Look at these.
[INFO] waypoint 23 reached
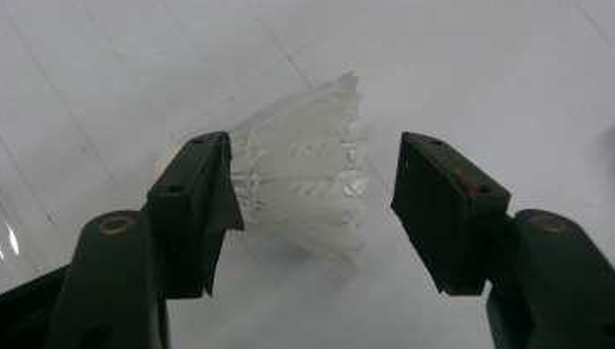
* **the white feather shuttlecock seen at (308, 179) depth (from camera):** 3.4 inches
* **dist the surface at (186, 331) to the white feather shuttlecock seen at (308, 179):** 3.6 inches
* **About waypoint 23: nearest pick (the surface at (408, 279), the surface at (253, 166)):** The surface at (253, 166)
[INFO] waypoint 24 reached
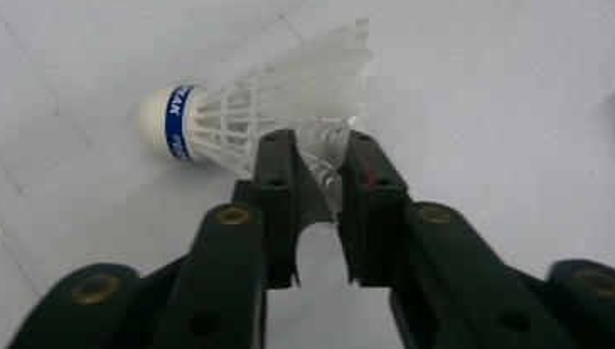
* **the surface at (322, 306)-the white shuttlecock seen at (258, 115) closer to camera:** The white shuttlecock seen at (258, 115)
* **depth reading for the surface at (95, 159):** 5.3 inches
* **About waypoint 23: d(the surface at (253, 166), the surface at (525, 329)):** 2.7 inches
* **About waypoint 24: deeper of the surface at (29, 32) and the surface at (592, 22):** The surface at (592, 22)
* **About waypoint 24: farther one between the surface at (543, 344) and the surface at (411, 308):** The surface at (411, 308)
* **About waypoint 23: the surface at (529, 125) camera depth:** 6.3 inches
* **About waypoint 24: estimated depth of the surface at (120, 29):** 5.6 inches
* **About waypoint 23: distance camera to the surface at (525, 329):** 2.7 inches
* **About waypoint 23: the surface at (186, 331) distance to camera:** 5.5 inches
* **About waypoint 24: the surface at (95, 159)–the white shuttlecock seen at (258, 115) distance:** 2.8 inches
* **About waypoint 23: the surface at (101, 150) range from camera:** 5.9 inches
